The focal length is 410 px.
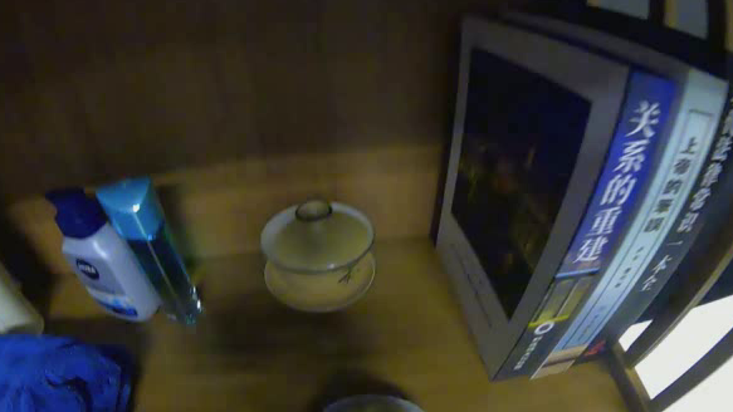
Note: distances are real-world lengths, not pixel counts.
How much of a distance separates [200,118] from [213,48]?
65 millimetres

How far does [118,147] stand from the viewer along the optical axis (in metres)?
0.290

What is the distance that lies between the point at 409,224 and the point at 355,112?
14.0cm

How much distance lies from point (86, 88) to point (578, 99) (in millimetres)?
321

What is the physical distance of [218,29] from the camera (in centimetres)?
25.5

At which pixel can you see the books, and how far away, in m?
[595,212], 0.167 m

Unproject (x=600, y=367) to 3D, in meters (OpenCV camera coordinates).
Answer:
(0.193, 0.134, 0.267)

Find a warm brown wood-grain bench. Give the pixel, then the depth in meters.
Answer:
[257, 377], 0.265 meters

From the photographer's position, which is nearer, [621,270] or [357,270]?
[621,270]

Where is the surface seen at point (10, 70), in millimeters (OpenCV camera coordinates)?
(-271, -147, 219)

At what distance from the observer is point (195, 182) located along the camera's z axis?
1.075 feet

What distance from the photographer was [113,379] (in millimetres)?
203

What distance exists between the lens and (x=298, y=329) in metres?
0.307

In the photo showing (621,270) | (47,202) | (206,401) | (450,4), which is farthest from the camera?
(47,202)

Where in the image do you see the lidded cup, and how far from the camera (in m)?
[316, 251], 0.289 m

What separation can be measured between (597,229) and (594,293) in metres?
0.054

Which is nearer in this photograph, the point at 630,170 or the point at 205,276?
the point at 630,170

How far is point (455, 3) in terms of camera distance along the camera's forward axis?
27.0 centimetres

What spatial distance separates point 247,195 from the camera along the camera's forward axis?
1.133 feet

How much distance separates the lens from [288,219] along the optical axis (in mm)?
323
